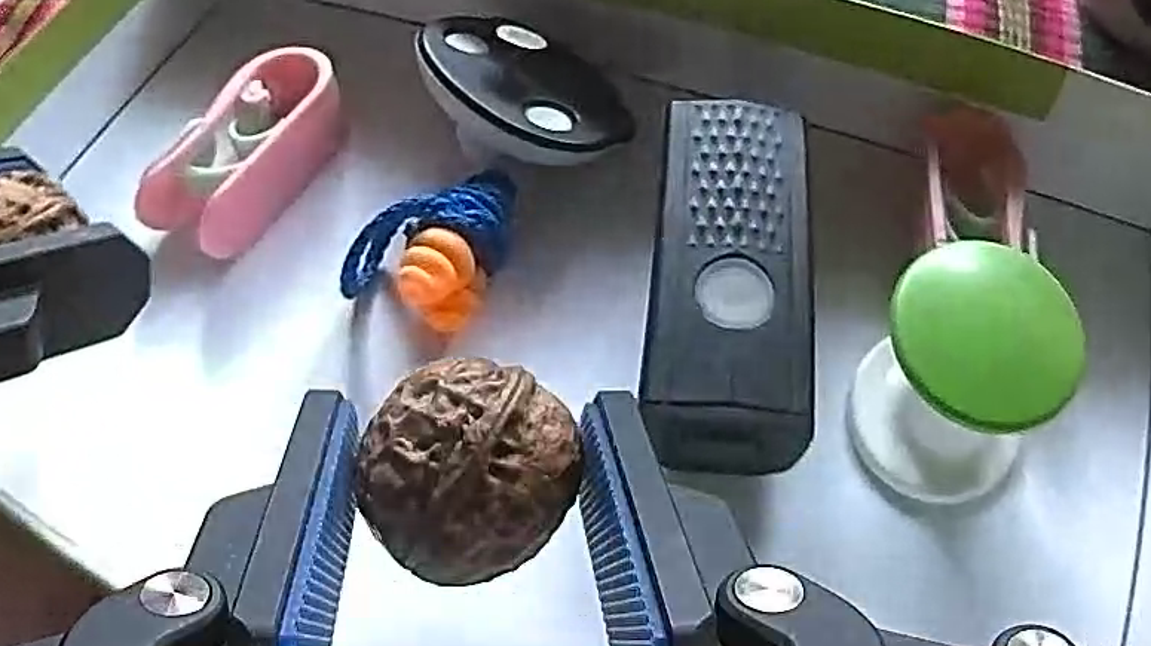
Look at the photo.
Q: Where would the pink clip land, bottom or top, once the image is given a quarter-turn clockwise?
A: top
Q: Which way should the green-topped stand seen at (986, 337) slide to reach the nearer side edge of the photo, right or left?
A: right
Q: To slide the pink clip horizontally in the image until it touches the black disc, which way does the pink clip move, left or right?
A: right
